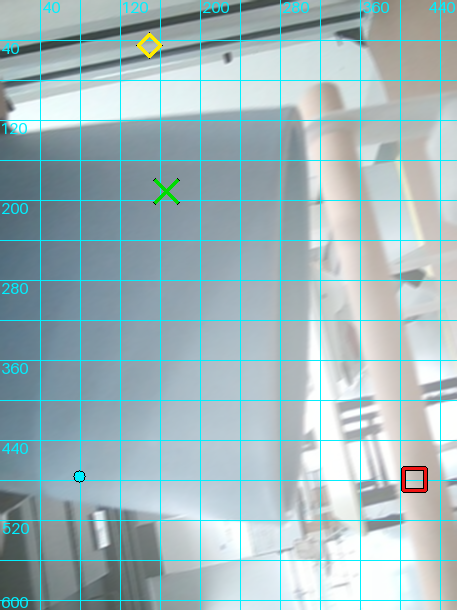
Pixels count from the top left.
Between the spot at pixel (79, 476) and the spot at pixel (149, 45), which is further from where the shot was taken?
The spot at pixel (149, 45)
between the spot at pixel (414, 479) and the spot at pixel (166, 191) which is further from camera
The spot at pixel (414, 479)
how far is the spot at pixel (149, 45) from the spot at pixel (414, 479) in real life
567 millimeters
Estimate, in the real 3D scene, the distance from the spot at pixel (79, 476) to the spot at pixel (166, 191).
48 millimeters
